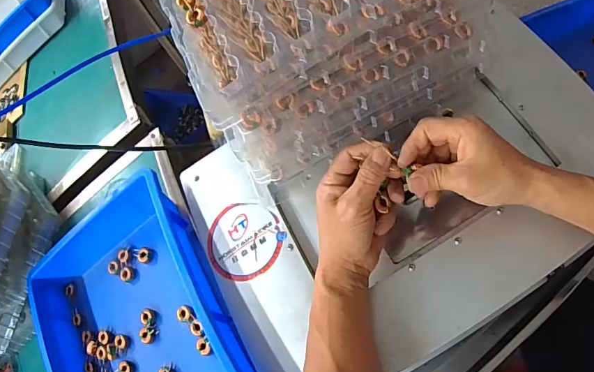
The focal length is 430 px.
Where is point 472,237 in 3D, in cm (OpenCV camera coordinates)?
(17.8, 5.4, 41.0)

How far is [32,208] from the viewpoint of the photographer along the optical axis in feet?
2.075

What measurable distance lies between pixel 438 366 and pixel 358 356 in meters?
0.211

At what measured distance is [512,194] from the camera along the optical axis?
33.3 cm

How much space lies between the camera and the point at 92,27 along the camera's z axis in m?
0.908

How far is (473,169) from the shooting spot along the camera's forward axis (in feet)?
1.112

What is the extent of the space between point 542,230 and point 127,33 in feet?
2.859

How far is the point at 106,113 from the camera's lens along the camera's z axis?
0.728m

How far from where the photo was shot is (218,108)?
1.304ft

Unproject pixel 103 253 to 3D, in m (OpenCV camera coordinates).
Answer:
(-0.290, 0.096, 0.580)

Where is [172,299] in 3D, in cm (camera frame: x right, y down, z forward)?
(-16.7, 14.4, 53.0)

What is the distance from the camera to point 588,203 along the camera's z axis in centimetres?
30.5

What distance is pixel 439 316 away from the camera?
1.275ft

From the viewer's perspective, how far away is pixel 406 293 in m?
0.412
